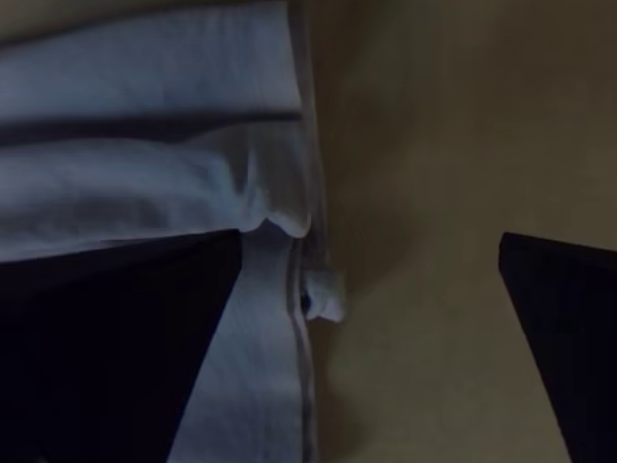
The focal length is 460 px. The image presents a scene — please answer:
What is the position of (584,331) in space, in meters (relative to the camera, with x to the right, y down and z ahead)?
(0.050, 0.021, 0.072)

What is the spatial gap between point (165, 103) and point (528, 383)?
0.19 meters

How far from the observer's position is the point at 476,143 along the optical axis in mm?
164

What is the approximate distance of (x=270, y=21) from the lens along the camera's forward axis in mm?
145

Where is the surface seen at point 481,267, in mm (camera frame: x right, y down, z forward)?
(67, 16, 170)

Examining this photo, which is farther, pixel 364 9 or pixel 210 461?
pixel 210 461

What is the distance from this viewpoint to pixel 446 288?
17.1cm

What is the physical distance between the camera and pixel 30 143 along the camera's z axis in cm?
16.5

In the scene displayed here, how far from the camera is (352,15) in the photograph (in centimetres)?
16.1

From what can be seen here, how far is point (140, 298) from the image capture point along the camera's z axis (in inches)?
2.94

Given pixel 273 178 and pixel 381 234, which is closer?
pixel 273 178

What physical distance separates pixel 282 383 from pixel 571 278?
0.13 m

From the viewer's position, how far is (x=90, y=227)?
15.4 cm

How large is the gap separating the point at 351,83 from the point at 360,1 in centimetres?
3.4

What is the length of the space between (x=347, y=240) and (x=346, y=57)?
0.229 feet

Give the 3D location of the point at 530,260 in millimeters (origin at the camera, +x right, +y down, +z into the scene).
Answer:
(49, 8, 93)

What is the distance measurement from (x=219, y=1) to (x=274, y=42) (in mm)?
39

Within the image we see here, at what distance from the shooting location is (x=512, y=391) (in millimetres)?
176

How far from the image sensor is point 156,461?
0.273ft

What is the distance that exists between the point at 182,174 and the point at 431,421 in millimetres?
140

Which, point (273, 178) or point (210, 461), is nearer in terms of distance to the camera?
point (273, 178)
